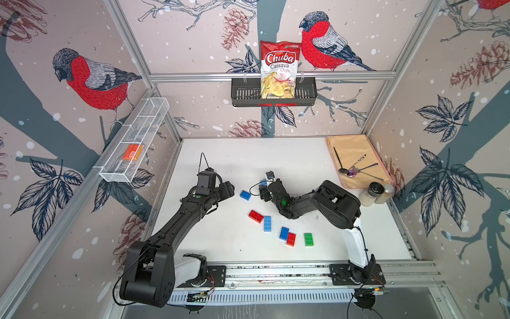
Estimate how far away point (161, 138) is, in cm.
110.8
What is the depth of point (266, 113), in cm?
116.8
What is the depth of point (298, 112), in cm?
116.7
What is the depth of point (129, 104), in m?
0.845
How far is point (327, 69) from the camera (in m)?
0.964
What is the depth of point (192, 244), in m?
0.852
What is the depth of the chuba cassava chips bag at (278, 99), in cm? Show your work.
Actual size ≈ 14.8 cm
Edge pixels: (262, 99), (293, 99)
Size in the image = 293 − 262 = 31 px
Focal length ≈ 190 px
Distance from the camera = focal length × actual size / size in the image = 190 × 14.8 / 31 = 90.7 cm
